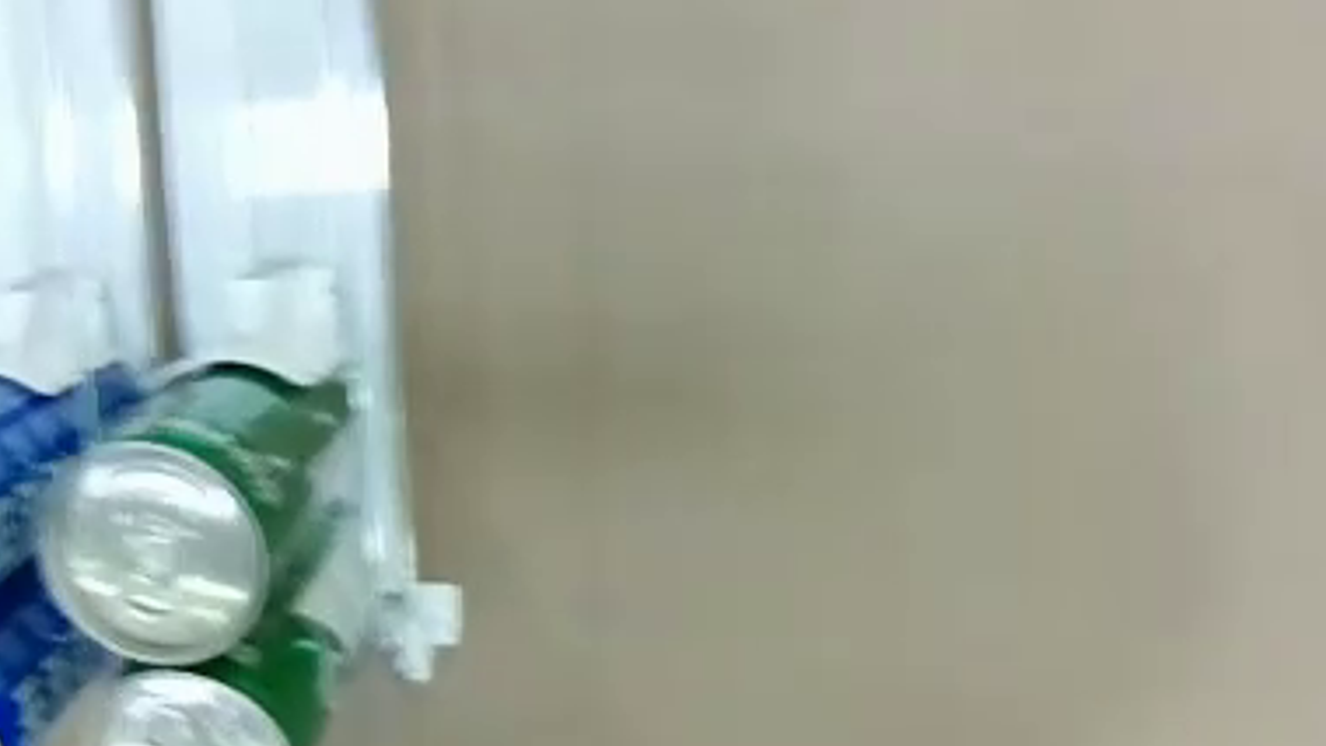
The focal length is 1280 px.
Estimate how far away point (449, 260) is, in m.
0.390
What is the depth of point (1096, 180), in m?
0.369
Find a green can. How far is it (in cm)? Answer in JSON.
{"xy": [176, 520], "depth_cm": 26.9}
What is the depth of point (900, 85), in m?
0.366
